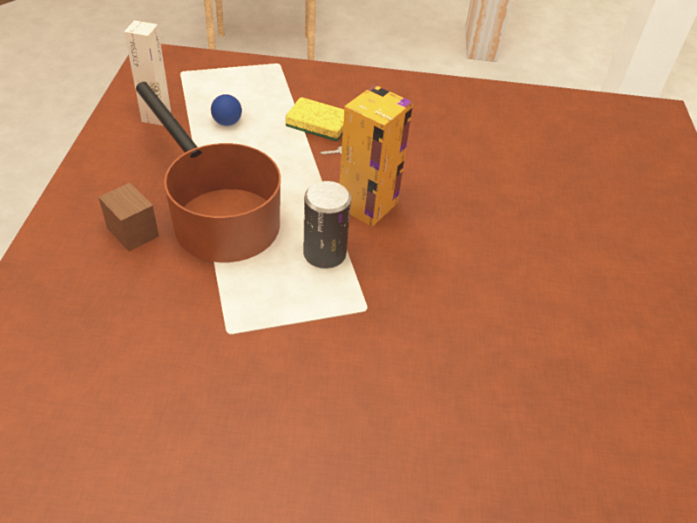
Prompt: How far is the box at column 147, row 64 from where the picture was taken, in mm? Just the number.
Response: 1146

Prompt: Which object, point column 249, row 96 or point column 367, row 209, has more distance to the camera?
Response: point column 249, row 96

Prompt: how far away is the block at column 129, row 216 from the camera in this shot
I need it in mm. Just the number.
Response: 979

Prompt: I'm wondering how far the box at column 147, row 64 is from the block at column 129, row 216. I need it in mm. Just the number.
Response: 317

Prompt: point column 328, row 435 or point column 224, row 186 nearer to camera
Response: point column 328, row 435

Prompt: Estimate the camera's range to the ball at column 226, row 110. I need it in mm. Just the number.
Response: 1201

